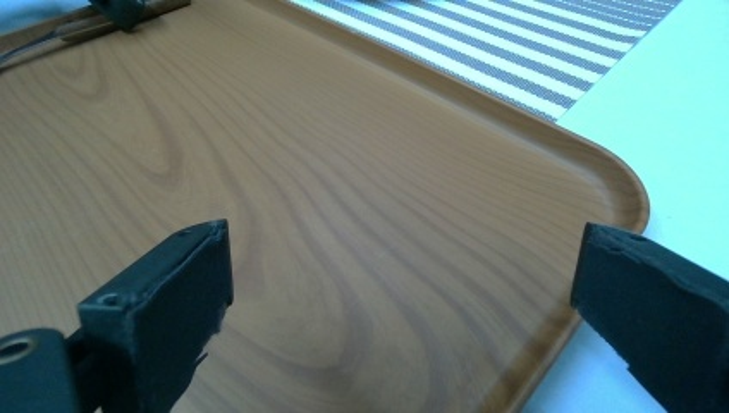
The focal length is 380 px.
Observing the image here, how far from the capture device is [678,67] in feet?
0.740

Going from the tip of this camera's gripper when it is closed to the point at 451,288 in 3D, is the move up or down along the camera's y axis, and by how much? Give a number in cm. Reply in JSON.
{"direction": "down", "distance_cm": 2.4}

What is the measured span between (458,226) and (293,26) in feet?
0.666

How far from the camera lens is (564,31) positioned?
10.25 inches

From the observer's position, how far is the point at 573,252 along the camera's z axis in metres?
0.144

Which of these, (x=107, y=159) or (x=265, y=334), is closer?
(x=265, y=334)

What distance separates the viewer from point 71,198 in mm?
175

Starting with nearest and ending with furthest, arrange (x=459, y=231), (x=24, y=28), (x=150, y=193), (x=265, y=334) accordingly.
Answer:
(x=265, y=334)
(x=459, y=231)
(x=150, y=193)
(x=24, y=28)

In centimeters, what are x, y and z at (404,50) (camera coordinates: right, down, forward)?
(2.8, -10.5, 25.3)

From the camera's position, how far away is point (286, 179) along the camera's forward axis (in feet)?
0.578

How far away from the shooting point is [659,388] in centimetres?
6.8

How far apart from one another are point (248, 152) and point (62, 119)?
12.1 centimetres

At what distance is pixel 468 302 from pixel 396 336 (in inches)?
1.14

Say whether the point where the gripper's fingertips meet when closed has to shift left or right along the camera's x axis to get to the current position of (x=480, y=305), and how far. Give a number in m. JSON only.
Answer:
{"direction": "right", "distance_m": 0.033}

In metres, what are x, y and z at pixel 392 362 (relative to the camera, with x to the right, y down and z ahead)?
(0.009, 0.051, 0.122)

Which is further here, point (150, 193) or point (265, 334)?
point (150, 193)

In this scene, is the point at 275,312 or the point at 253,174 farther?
the point at 253,174

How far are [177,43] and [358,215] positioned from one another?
20.6 centimetres

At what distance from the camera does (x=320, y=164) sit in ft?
0.594

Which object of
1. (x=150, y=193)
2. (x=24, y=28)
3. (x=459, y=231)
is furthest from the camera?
(x=24, y=28)

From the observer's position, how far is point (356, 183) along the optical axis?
0.173 metres

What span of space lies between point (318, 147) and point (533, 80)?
0.453 ft

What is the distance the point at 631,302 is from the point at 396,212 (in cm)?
9.7

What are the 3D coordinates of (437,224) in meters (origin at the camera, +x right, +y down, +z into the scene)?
(0.031, 0.008, 0.156)

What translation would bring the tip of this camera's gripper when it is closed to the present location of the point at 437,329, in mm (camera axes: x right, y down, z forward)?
(16, 36, 16)

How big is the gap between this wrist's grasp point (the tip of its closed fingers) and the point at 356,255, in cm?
4.0

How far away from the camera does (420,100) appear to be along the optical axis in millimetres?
209
